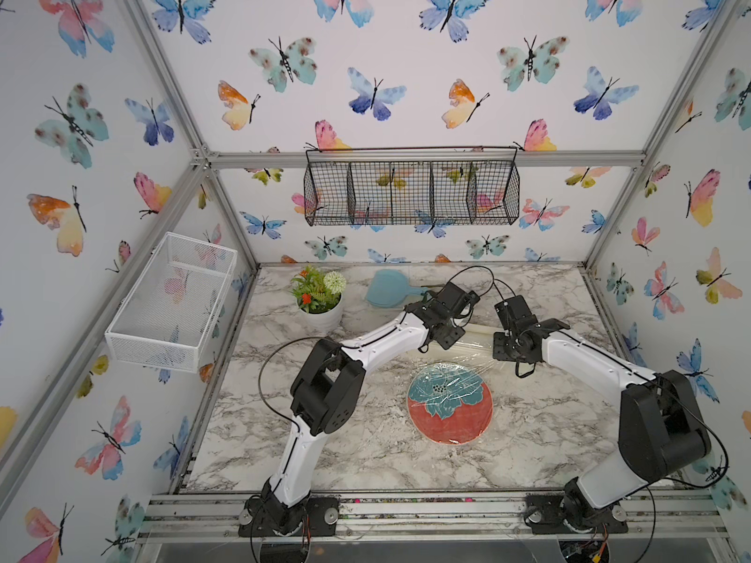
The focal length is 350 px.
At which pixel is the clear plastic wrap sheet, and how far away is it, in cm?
(448, 404), 90.3 cm
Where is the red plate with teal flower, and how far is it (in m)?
(448, 405), 0.903 m
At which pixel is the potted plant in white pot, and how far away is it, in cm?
(318, 294), 94.1 cm
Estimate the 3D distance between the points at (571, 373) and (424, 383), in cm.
42.1
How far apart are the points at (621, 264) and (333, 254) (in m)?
0.958
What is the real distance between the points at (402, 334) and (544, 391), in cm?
52.3
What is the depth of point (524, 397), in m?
0.930
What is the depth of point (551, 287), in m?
1.172
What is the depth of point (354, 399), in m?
0.553
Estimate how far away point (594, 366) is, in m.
0.539
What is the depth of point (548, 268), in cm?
123.1
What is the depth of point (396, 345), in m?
0.620
